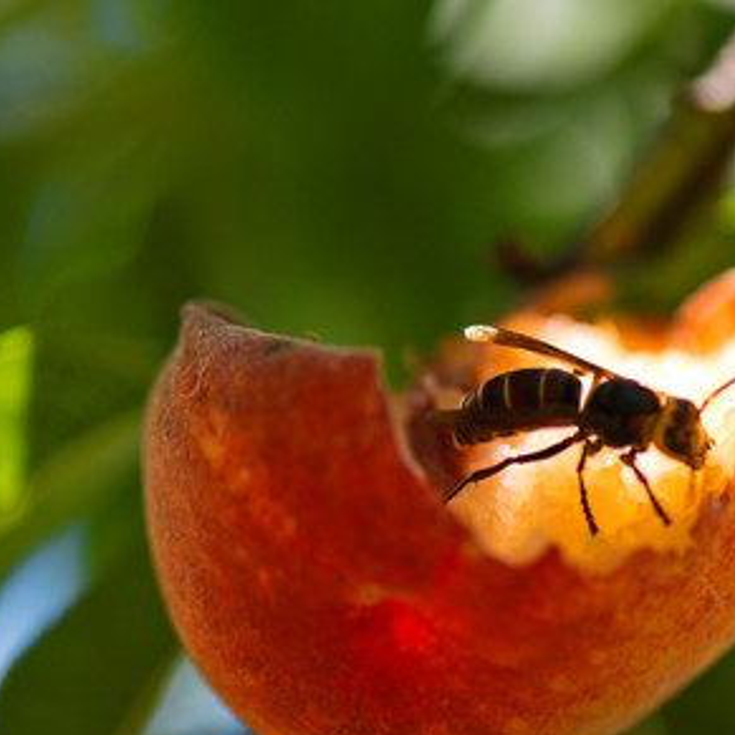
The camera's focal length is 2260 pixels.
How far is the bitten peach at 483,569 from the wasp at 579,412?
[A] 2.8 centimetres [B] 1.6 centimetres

A

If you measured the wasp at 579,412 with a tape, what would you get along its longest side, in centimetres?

2.2 centimetres

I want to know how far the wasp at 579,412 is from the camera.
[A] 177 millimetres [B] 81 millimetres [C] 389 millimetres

A

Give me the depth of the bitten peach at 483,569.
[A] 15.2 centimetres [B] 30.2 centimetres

A

